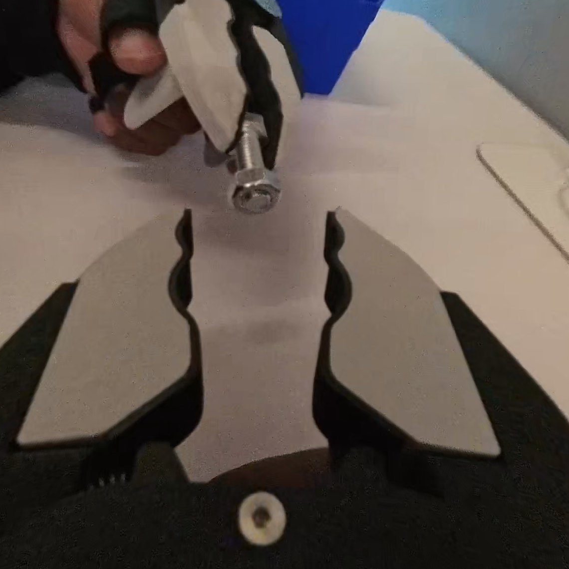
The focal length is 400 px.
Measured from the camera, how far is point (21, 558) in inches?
1.85

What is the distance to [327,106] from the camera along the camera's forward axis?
0.374 m

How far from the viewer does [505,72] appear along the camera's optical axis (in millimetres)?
562

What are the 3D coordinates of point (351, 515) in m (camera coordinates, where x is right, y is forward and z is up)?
(0.008, 0.053, -0.027)

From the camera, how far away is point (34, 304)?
0.593 ft

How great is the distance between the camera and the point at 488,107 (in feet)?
1.606

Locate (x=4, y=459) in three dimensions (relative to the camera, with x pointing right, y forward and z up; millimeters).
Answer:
(-41, 59, -24)

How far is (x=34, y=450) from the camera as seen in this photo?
0.197 ft

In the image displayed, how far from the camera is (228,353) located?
0.199m

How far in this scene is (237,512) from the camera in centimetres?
5.4

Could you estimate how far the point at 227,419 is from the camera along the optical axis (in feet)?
0.599
